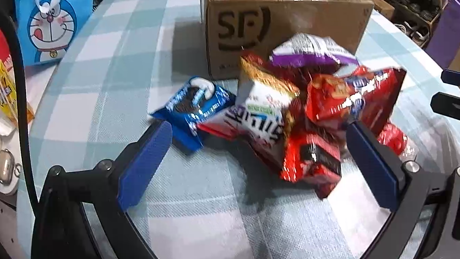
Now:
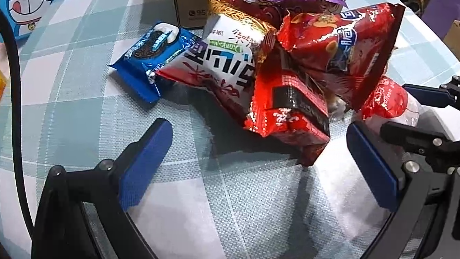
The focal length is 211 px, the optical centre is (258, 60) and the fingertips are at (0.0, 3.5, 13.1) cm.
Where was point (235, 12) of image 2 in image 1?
[265, 76]
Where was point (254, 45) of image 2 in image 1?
[283, 108]
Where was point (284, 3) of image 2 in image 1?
[306, 66]
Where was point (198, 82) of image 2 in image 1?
[236, 135]
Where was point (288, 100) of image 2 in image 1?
[311, 155]
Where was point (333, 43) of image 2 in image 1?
[346, 111]
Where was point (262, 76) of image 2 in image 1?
[291, 137]
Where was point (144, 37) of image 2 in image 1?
[181, 90]
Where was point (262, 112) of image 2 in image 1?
[292, 164]
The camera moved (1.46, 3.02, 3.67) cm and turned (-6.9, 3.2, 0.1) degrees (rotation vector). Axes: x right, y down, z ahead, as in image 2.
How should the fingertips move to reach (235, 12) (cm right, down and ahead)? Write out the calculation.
Match in image 1: (265, 76)
Lens distortion: small
Without the rotation = (265, 76) rotated by (6.9, -3.2, -0.1) degrees = (253, 51)
Disparity in y = 51 - 12 = 39 px
Pixels from centre = 51 - 60 = -9 px
Depth = (focal length * move down - pixels from centre * move ahead) / disparity = (211 * 3.02 - (-9) * 3.67) / 39 = (637.22 - (-33.03)) / 39 = 670.25 / 39 = 17.2 cm
Right of the camera ~ -2.0 cm
Down from the camera ~ -4.0 cm
From the fingertips = (right, down, depth) - fingertips = (-2.0, -4.0, 17.2) - (0.0, 3.5, 13.1) = (-2.0, -7.5, 4.1) cm
Between the fingers? no
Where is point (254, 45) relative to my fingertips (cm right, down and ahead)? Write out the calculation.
Match in image 1: (283, 108)
Lens distortion: small
Without the rotation = (283, 108) rotated by (6.9, -3.2, -0.1) degrees = (271, 82)
Disparity in y = 82 - 45 = 37 px
Pixels from centre = 82 - 60 = 22 px
Depth = (focal length * move down - pixels from centre * move ahead) / disparity = (211 * 3.02 - 22 * 3.67) / 37 = (637.22 - 80.74) / 37 = 556.48 / 37 = 15.0 cm
Right of the camera = (x - centre x) * depth / focal length = (254 - 258) * 15.0 / 211 = -0.3 cm
Down from the camera = (y - centre y) * depth / focal length = (45 - 60) * 15.0 / 211 = -1.1 cm
From the fingertips = (right, down, depth) - fingertips = (-0.3, -1.1, 15.0) - (0.0, 3.5, 13.1) = (-0.3, -4.6, 1.9) cm
Between the fingers? no
